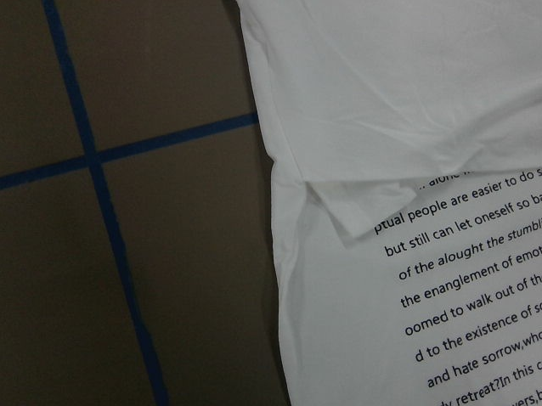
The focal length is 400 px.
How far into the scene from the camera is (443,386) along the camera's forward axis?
0.313 metres

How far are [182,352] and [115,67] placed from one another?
0.233 meters

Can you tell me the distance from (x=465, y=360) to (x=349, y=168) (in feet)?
0.598

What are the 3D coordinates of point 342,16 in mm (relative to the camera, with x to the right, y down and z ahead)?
(63, -164, 347)

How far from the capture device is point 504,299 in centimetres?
33.1

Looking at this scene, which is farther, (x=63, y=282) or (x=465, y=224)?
(x=465, y=224)

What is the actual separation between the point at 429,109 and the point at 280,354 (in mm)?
242

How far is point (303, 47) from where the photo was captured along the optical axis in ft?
1.114

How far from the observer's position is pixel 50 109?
310 millimetres

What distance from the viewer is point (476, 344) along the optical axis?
32.2 centimetres

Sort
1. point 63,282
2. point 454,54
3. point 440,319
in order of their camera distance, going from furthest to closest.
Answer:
1. point 454,54
2. point 440,319
3. point 63,282

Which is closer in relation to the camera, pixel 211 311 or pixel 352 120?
pixel 211 311

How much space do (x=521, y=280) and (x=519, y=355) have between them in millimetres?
62

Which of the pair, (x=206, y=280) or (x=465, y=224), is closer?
(x=206, y=280)

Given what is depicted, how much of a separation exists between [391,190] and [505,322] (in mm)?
146

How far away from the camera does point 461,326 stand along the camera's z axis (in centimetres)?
32.2

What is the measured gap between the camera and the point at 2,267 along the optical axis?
0.947 ft

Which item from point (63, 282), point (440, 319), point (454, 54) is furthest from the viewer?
point (454, 54)

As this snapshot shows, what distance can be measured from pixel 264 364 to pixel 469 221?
209 mm

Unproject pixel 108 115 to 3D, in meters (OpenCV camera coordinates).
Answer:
(-0.130, -0.069, 0.316)

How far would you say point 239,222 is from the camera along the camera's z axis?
1.043 feet

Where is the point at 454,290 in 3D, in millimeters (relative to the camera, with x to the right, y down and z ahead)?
(151, 72, 326)

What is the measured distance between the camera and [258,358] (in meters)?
0.304
